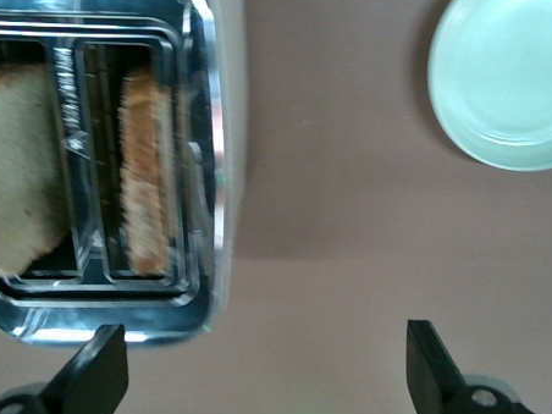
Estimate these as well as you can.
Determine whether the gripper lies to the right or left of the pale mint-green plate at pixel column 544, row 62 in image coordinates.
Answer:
Left.
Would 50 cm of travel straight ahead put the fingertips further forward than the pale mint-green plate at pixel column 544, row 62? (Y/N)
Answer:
Y.
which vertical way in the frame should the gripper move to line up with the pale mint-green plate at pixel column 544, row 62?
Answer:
Up.
